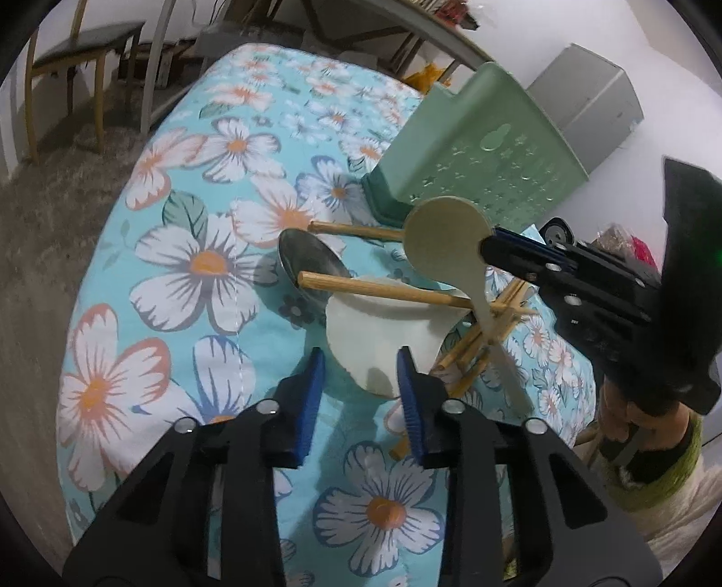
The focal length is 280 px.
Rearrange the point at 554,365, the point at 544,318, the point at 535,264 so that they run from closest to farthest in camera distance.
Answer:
the point at 535,264, the point at 554,365, the point at 544,318

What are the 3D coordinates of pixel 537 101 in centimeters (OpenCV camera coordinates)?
(137.8, -148.6, 145.3)

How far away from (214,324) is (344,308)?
0.059 metres

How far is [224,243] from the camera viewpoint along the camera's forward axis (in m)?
0.123

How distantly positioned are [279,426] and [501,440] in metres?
0.064

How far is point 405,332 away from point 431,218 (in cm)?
6.7

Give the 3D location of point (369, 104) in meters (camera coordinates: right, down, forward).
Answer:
(0.011, -0.265, 0.328)

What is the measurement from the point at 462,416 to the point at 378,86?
1.626 ft

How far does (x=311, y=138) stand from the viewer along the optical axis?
0.210 meters

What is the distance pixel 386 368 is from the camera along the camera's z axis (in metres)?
0.128

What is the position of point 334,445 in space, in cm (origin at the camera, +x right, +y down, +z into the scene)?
(-1.1, 6.4, 10.5)

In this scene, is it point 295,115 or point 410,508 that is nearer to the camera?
point 410,508

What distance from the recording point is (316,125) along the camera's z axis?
226 mm

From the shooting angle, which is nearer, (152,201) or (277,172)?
(152,201)

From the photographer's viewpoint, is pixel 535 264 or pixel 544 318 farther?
pixel 544 318

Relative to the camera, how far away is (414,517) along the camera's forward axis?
0.101 metres

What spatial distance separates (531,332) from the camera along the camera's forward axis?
0.241 metres

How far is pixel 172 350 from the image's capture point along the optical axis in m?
0.089

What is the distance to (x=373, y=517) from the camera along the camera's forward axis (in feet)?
0.307

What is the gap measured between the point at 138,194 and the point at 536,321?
0.359 m

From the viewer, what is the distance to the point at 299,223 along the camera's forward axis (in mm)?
156

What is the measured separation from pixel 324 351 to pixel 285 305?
0.092 ft

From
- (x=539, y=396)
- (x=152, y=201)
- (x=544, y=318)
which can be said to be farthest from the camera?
(x=544, y=318)
